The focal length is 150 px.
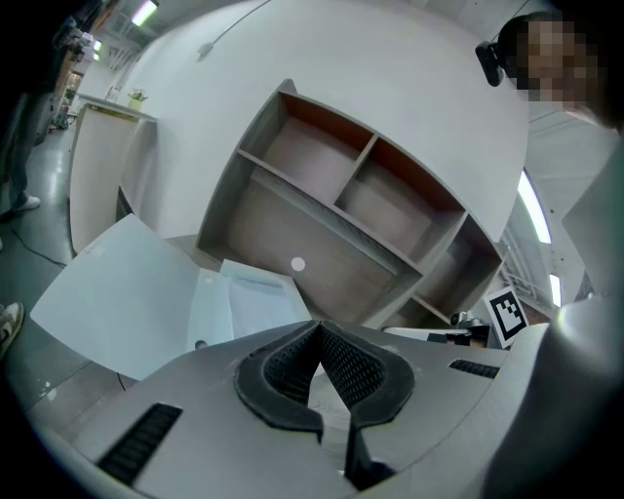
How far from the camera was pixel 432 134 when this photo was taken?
35.2cm

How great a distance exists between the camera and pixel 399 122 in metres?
0.36

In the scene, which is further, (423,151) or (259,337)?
(423,151)

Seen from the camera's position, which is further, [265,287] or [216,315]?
[265,287]

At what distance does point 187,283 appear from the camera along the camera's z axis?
291 mm

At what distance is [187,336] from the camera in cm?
20.0

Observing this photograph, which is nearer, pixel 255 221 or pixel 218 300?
pixel 218 300

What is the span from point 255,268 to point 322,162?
0.40 meters

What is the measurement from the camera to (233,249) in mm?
539

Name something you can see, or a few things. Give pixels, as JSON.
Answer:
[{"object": "folder", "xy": [117, 291]}]

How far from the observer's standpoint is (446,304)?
0.43 meters

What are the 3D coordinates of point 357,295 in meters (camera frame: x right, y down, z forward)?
(0.153, 0.165, 0.507)

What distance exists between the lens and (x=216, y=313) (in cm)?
28.7

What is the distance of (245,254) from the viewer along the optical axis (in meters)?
0.54

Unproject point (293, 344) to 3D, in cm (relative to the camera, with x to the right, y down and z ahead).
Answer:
(-1.2, 5.6, 7.8)

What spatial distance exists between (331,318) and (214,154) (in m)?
0.82

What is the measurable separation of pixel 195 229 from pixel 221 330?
528 mm

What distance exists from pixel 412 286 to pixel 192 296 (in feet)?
1.82
